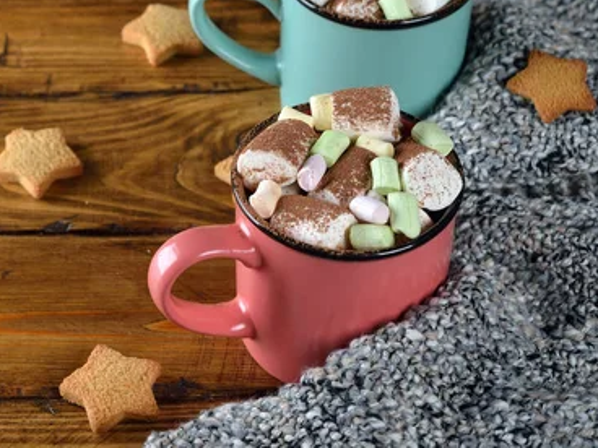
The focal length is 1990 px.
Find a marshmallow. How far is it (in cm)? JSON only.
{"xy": [312, 221], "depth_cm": 74.3}
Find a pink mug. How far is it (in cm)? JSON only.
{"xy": [298, 284], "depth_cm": 75.9}
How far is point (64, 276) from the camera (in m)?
0.85
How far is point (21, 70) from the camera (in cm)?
94.7
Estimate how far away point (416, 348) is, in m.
0.77
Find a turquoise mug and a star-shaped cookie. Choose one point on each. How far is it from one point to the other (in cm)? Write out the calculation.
Turquoise mug: pixel (338, 43), depth ≈ 84.5 cm
Star-shaped cookie: pixel (112, 388), depth ≈ 79.0 cm
Gap across the image ≈ 16.9 cm
Depth gap = 84.5 − 79.0 = 5.5 cm
Distance = √(gap across the image² + depth gap²) = √(16.9² + 5.5²) = 17.8 cm
